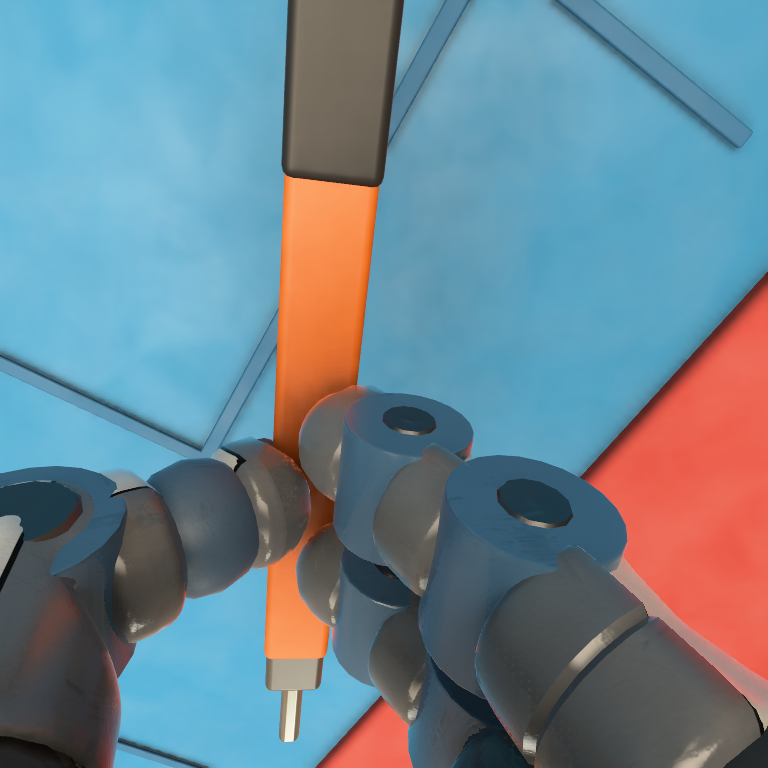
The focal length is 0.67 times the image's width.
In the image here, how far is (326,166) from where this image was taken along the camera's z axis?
85 millimetres

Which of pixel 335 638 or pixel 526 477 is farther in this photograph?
pixel 335 638

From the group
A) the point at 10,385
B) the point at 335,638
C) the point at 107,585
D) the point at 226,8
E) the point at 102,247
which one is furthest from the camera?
the point at 10,385

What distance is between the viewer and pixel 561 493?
70mm

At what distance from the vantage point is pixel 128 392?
205mm

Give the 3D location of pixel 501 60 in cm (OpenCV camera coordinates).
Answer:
(3.6, -9.8, 16.0)

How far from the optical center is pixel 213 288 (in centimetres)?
18.8

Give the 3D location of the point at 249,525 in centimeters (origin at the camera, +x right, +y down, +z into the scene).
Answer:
(-2.3, 2.4, 8.9)

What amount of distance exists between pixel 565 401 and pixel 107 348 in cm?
17.8

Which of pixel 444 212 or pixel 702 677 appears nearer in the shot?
pixel 702 677

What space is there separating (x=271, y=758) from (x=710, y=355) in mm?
314

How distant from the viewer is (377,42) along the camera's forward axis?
3.09 inches

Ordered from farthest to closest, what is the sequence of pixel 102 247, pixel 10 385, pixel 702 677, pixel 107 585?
pixel 10 385
pixel 102 247
pixel 107 585
pixel 702 677

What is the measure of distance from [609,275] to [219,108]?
0.142 meters

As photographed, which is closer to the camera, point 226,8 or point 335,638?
point 335,638

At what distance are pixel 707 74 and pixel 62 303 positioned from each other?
0.228m

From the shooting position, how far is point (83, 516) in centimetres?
7.4

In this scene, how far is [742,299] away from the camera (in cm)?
19.2

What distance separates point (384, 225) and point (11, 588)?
0.149 metres

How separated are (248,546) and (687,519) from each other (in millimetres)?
206

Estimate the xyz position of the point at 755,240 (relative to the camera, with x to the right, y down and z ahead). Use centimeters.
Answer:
(13.0, -5.0, 18.3)

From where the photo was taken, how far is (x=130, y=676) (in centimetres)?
27.4

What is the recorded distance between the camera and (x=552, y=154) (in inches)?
6.73
